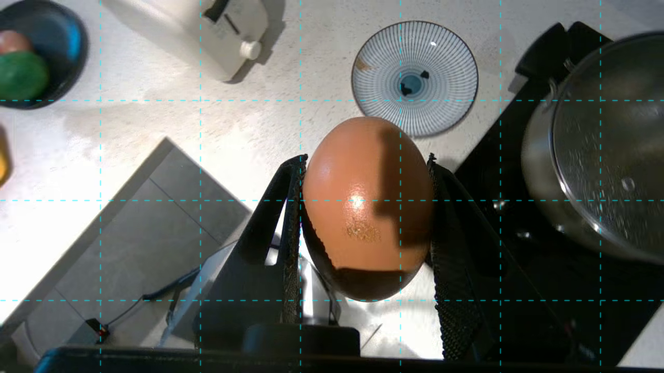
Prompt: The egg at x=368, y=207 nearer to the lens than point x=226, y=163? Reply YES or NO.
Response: YES

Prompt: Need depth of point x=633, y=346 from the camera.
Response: 427 millimetres

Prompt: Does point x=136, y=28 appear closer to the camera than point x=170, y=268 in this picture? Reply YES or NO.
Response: YES

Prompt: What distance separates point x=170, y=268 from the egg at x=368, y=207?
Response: 1495 millimetres

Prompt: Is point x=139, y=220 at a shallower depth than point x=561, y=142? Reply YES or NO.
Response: NO

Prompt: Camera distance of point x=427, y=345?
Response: 456 millimetres

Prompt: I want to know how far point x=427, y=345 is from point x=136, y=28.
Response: 638 millimetres

